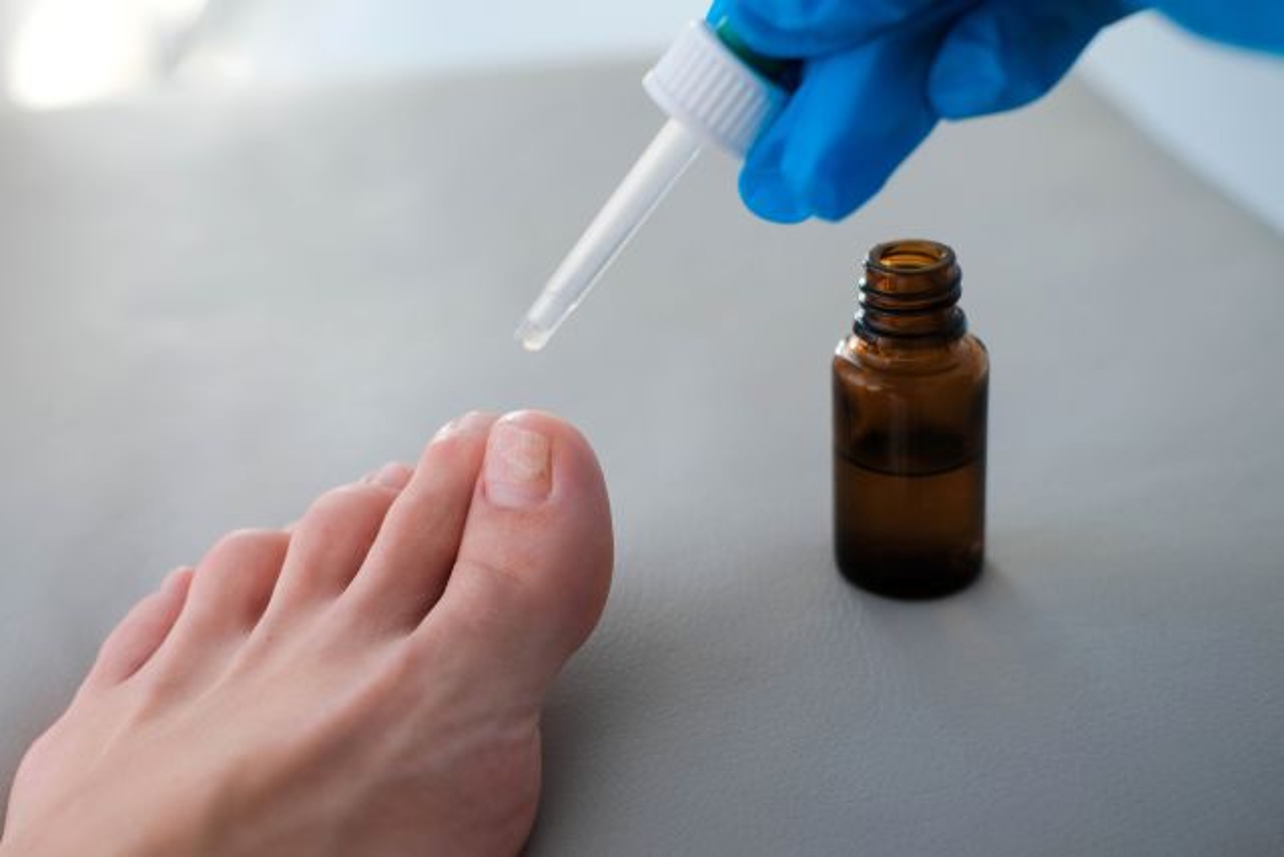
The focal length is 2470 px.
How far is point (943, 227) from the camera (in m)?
0.55
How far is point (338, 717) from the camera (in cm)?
38.6
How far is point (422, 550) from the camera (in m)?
0.42
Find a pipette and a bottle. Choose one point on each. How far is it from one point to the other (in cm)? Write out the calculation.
Pipette: at (699, 117), depth: about 37.1 cm
Bottle: at (909, 430), depth: about 40.4 cm
Difference in the image plane: about 5.9 cm
Depth difference = 40.4 - 37.1 = 3.3 cm
Distance = sqrt(difference in the image plane^2 + depth difference^2) = sqrt(5.9^2 + 3.3^2) = 6.8 cm
